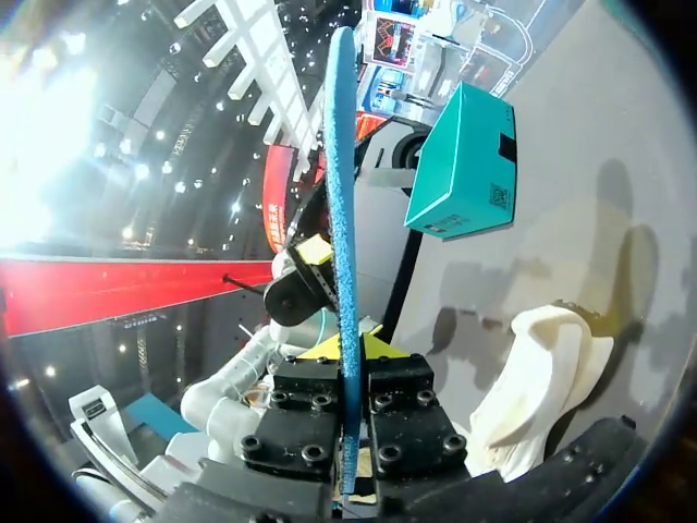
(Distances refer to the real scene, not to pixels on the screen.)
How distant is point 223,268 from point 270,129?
14.408 ft

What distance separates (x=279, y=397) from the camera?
0.225ft

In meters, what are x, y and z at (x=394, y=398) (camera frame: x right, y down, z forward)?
(0.016, 0.053, 0.070)

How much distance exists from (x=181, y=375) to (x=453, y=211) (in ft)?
24.613

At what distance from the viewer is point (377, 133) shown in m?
2.706

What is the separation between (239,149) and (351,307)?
6.711 meters

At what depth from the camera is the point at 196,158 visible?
14.096 feet

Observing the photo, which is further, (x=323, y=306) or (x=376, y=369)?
(x=323, y=306)

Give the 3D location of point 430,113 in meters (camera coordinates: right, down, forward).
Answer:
(2.098, -3.629, 5.048)

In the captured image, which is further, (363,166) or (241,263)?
(241,263)

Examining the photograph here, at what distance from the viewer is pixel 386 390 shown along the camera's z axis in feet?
0.243

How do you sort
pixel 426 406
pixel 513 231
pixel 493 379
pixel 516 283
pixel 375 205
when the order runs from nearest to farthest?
1. pixel 426 406
2. pixel 493 379
3. pixel 516 283
4. pixel 513 231
5. pixel 375 205

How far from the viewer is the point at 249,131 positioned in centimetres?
540.9

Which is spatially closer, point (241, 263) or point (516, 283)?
point (516, 283)

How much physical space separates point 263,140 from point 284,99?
4.983 ft

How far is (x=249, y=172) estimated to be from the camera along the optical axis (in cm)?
595.3

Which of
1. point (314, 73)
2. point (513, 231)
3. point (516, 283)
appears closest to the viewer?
point (516, 283)

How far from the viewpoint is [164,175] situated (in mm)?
3682

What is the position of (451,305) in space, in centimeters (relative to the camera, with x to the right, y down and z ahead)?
(24.9, 13.4, 52.6)

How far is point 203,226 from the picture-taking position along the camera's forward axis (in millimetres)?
5108

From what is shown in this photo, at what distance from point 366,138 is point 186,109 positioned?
14.385 ft

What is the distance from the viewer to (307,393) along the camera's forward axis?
0.072 metres

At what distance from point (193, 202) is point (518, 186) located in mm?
6093
